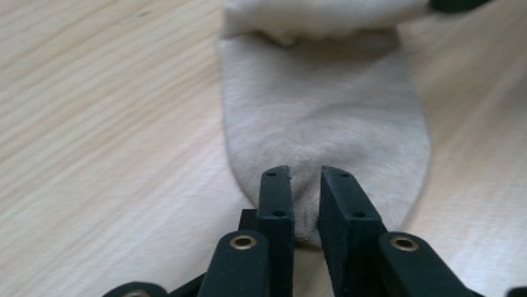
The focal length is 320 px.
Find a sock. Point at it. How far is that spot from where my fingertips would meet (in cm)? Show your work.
Where the fingertips would meet: at (302, 193), depth ≈ 11.2 cm
Sock: at (322, 110), depth ≈ 12.7 cm
Forward = object depth - fingertip depth = 12.7 - 11.2 = 1.5 cm
Right of the fingertips ≈ 0.9 cm
Down from the fingertips ≈ -3.2 cm
Straight-line distance = sqrt(forward^2 + right^2 + down^2) = sqrt(1.5^2 + 0.9^2 + (-3.2)^2) = 3.6 cm
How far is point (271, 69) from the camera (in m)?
0.143
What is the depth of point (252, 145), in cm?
11.4
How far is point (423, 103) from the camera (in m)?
0.145
